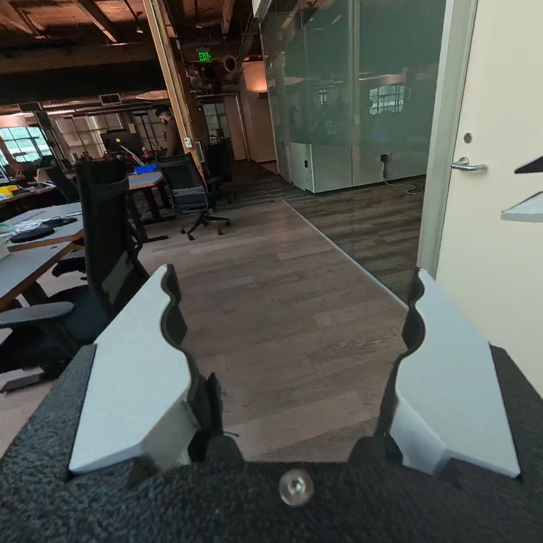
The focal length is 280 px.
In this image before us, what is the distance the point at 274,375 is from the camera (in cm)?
145.2

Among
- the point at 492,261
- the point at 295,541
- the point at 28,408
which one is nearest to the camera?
the point at 295,541

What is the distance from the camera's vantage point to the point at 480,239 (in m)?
1.165

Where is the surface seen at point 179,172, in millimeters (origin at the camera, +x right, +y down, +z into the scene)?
(-1046, -1118, 3469)

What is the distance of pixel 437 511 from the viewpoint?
0.138 ft

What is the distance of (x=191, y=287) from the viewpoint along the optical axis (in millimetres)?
2536

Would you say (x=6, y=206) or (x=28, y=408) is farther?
(x=6, y=206)

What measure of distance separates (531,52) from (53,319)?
167.5 centimetres

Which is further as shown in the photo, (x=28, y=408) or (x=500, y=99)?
(x=28, y=408)

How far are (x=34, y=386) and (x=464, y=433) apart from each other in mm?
2261

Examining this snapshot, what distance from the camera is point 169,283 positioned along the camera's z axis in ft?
0.386

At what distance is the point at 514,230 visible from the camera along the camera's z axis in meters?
1.007

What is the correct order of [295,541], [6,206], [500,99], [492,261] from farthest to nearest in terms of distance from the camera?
1. [6,206]
2. [492,261]
3. [500,99]
4. [295,541]

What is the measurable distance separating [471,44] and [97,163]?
1401mm

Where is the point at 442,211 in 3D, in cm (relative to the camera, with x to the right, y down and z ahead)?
(84.0, -28.8, 134.3)

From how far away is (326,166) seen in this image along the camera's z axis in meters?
3.895

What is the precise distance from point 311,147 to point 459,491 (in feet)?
14.387

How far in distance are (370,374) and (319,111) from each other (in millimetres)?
2323

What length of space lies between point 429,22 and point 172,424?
66.53 inches

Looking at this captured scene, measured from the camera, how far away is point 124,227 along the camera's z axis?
1.329 meters

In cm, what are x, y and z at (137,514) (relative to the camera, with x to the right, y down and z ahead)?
(-2.2, 4.0, 4.5)

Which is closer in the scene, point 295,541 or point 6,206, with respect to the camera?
point 295,541

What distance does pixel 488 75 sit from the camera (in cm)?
102.8
